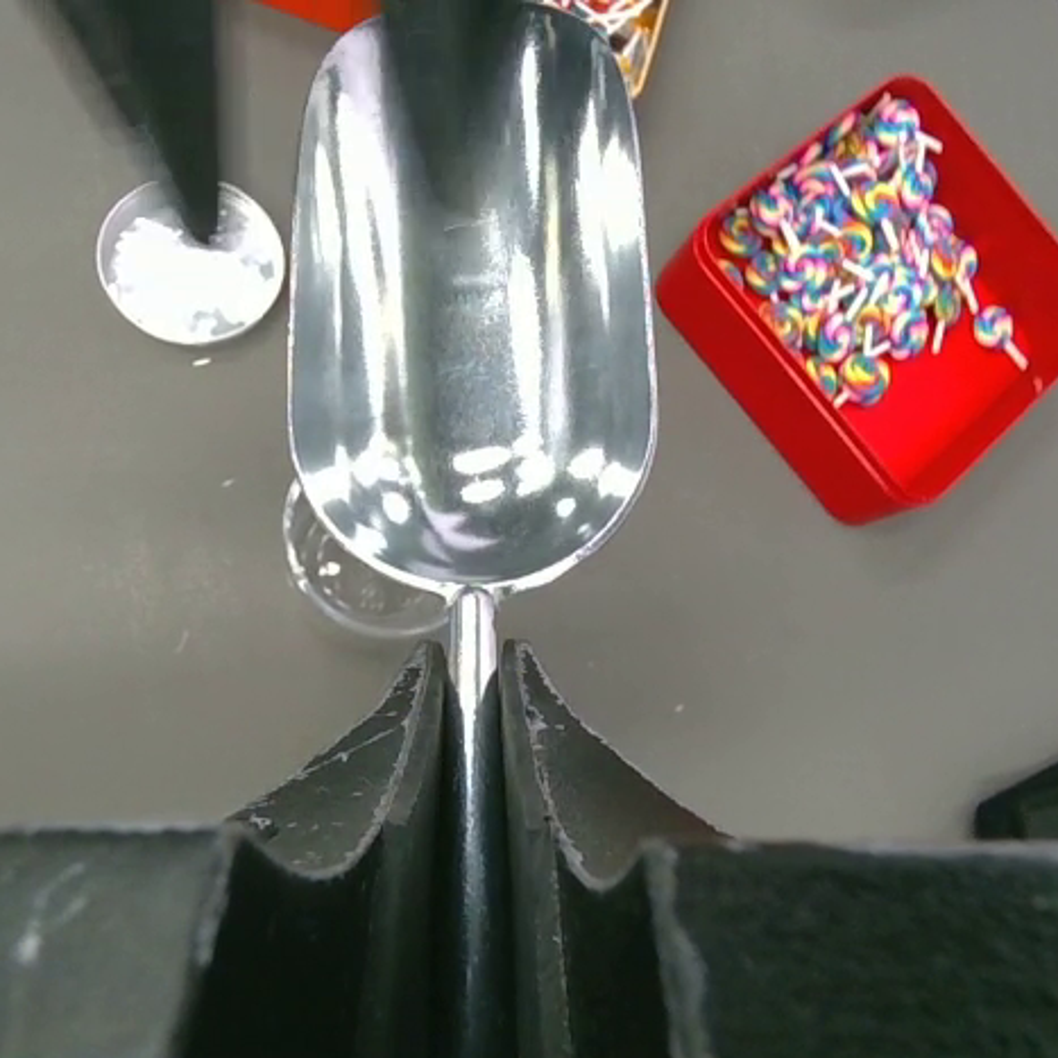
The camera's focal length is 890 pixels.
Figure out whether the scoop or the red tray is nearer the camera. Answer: The scoop.
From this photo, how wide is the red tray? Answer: Approx. 7.7 in.
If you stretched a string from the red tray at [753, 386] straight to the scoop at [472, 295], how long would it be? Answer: Approx. 14.5 in.
